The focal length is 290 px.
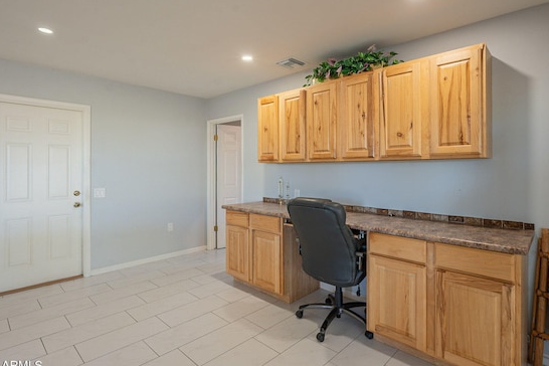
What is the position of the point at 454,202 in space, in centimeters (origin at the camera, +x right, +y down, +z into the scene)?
(145, 15, 226)

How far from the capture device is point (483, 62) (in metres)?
1.83

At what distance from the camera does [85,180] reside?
3742 mm

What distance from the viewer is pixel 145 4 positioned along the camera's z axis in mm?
2028

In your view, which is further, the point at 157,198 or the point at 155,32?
the point at 157,198

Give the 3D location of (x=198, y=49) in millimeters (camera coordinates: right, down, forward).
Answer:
(-726, -1290, 2807)

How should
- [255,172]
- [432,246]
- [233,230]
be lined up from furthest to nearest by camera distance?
[255,172] → [233,230] → [432,246]

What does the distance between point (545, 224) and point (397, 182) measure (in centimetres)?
105

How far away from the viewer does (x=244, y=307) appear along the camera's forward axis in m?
2.87

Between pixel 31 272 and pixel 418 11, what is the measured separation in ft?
15.1

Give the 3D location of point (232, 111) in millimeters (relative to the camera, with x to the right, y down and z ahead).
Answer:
(-611, -1078, 4345)

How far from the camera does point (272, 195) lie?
3.81 meters

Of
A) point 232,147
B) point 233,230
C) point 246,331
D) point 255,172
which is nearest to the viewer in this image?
point 246,331

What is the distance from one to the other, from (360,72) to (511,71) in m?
1.10

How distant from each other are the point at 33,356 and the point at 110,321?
54 centimetres

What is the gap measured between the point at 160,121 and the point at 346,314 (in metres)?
3.54

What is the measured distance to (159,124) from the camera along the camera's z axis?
170 inches

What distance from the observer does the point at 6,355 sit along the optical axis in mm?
2225

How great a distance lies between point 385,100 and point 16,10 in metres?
2.81

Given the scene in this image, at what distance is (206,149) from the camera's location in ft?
15.8

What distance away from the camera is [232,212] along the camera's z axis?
3.35m

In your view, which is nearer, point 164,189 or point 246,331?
point 246,331

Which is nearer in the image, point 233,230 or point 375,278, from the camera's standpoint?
point 375,278
